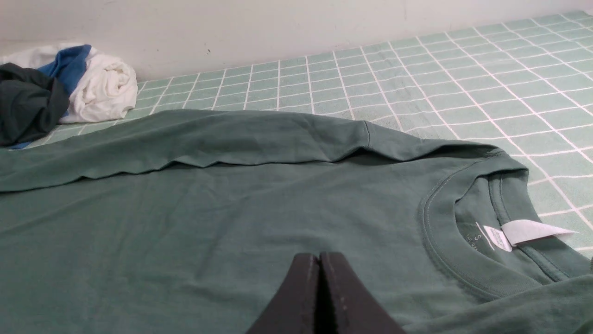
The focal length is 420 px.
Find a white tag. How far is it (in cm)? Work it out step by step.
Pixel: (497, 237)
Edges: (490, 227), (507, 251)
Apparent size = √((507 - 490)² + (251 - 227)²) = 29 px
Physical size ≈ 2.3 cm
Depth = focal length · physical size / apparent size = 420 · 2.3 / 29 = 33.3 cm
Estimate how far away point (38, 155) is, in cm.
56.3
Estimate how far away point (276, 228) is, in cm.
37.3
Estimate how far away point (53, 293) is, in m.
0.348
